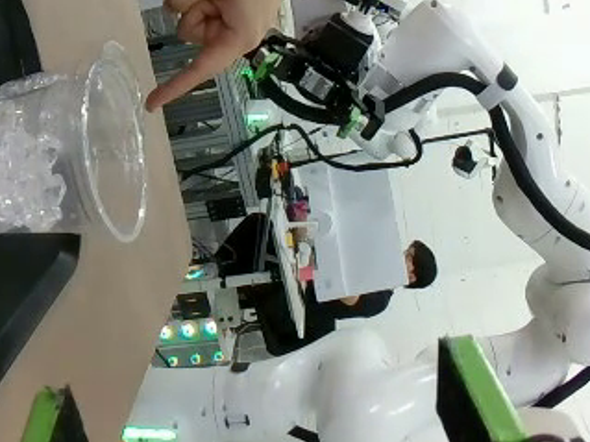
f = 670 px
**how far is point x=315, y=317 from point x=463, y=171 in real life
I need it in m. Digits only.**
1.029

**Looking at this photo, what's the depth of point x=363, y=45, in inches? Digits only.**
25.8

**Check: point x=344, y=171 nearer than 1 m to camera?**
No.

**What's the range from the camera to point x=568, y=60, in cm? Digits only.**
367.1

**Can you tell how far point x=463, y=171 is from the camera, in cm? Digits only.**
315.8

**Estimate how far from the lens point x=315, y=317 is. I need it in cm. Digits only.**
332.5

